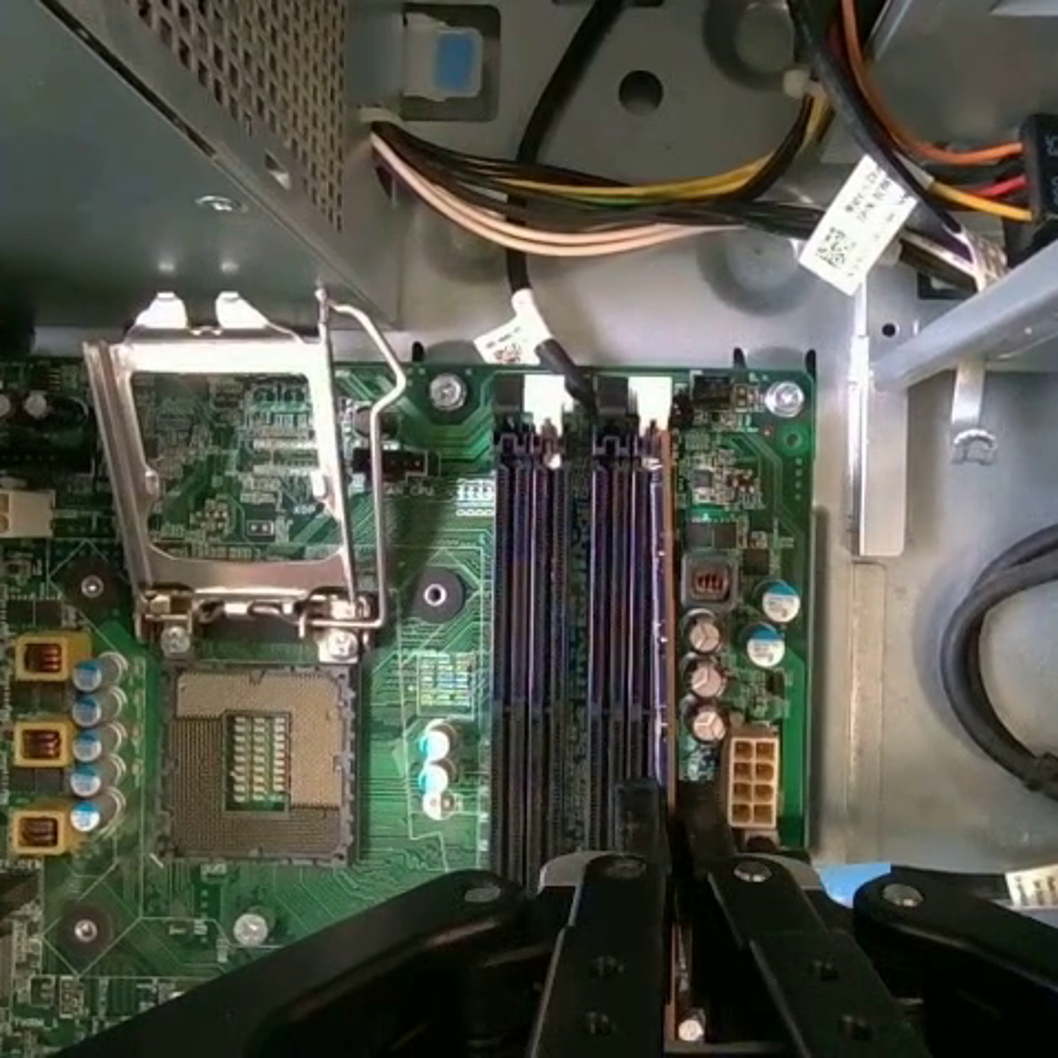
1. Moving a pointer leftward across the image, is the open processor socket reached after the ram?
yes
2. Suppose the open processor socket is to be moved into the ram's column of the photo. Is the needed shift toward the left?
no
